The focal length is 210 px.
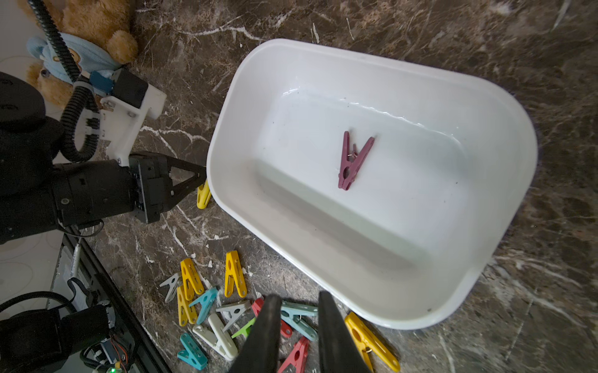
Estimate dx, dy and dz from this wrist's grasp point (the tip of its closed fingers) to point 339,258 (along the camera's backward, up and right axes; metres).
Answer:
(-0.110, -0.016, 0.040)

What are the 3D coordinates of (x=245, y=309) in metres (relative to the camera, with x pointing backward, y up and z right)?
(-0.263, -0.146, -0.066)

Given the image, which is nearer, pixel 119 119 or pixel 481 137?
pixel 481 137

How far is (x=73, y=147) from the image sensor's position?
185mm

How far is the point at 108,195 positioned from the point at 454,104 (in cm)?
30.8

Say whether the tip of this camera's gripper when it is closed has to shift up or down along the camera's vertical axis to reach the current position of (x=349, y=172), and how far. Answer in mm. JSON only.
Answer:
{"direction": "up", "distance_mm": 62}

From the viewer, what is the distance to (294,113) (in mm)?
254

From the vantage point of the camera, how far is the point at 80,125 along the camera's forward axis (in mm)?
200

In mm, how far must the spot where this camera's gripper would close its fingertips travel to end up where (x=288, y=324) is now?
184

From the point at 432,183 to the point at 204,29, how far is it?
0.39 m

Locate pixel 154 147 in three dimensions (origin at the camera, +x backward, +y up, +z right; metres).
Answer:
(-0.388, 0.065, -0.266)

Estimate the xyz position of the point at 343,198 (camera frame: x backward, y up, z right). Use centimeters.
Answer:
(-22.2, -1.3, 4.8)

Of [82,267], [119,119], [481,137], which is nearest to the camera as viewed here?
[481,137]

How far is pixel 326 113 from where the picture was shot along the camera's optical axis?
235mm

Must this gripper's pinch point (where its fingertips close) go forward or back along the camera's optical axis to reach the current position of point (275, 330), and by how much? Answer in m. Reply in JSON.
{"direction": "back", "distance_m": 0.021}

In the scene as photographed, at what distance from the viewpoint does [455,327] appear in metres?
0.18

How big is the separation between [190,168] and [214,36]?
206 mm

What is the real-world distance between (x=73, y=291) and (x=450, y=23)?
0.75m

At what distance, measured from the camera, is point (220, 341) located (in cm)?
27.5

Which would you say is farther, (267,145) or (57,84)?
(57,84)

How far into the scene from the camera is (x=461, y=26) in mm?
185

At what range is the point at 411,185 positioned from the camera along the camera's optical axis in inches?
7.62

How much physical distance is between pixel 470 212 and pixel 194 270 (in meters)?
0.35

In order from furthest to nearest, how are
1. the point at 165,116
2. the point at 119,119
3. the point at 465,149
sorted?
1. the point at 165,116
2. the point at 119,119
3. the point at 465,149

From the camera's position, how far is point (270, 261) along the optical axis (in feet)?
0.86

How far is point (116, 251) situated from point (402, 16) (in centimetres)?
60.1
